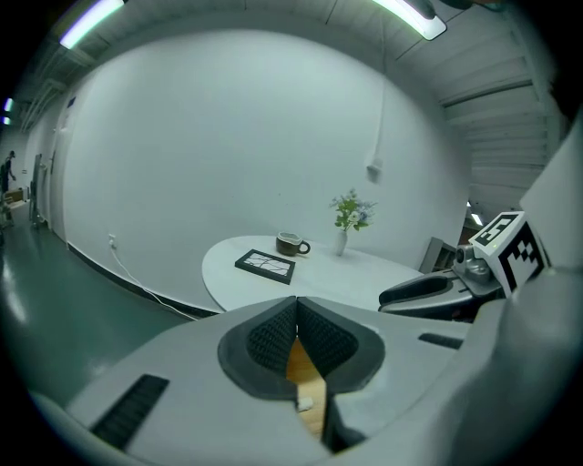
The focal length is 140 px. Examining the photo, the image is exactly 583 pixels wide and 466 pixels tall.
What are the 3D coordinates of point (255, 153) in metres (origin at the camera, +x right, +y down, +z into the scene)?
(-0.199, -0.415, 0.652)

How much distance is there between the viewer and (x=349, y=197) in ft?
1.792

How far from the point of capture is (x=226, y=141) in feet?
2.002

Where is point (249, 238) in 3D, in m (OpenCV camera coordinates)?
(-0.194, 0.026, 0.585)

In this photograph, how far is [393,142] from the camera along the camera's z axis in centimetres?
75.6

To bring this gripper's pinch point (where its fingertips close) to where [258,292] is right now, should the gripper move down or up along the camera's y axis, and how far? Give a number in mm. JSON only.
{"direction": "down", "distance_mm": 74}

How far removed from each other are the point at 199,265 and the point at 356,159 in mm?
1166

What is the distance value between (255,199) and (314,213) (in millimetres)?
338

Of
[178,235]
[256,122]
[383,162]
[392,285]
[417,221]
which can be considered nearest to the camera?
[392,285]

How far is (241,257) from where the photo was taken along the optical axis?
368 millimetres

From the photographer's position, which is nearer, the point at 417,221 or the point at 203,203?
the point at 203,203

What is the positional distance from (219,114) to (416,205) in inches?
60.20

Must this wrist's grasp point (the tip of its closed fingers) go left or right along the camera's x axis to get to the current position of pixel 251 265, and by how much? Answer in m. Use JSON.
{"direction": "left", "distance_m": 0.117}

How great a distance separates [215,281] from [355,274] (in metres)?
0.469

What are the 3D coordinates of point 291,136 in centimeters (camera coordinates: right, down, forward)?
(-1.3, -52.3, 65.9)

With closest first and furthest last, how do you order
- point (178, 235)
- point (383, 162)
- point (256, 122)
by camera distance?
point (256, 122) → point (178, 235) → point (383, 162)

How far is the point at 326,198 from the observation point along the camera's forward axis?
77.1 cm

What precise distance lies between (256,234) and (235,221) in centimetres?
13.5

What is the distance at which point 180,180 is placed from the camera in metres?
0.614

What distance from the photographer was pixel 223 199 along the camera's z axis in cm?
68.2

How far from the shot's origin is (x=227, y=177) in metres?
0.657

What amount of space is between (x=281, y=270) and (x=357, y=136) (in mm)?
895

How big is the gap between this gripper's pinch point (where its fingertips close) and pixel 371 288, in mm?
404

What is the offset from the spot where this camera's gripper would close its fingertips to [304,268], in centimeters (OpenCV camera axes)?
(2.9, 6.8, 32.9)

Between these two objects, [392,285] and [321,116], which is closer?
[392,285]

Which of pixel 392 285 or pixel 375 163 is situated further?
pixel 375 163

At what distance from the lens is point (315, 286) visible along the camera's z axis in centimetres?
35.1
